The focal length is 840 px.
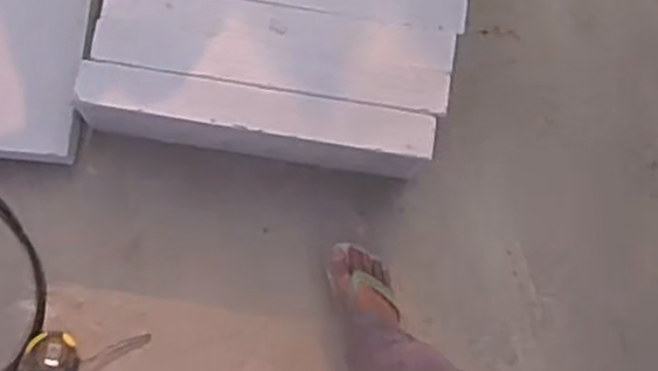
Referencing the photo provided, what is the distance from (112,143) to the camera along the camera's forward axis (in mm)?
1488

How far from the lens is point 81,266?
1.47m

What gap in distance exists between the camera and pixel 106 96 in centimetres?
131.3

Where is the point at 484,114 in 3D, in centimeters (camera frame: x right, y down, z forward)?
(28.1, -13.3, 155.5)

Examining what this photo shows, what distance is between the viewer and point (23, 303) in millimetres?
1426

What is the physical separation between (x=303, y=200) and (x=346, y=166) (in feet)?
0.33

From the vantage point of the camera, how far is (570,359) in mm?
1539

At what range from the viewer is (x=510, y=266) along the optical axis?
1.52 m

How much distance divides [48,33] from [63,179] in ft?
0.86

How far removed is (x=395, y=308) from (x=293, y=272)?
0.18m

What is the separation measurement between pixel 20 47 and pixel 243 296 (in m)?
0.59

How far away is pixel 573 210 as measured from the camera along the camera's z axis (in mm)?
1541

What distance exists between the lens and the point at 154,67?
1.33 meters

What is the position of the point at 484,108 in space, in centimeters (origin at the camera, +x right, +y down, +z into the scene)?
(28.1, -14.4, 155.8)

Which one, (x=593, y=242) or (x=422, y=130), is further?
(x=593, y=242)

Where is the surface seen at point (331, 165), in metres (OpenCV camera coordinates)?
(0.001, -0.038, 1.503)

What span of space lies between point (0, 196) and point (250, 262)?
1.503 feet

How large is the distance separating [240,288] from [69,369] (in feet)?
1.04

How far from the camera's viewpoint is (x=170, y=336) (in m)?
1.47
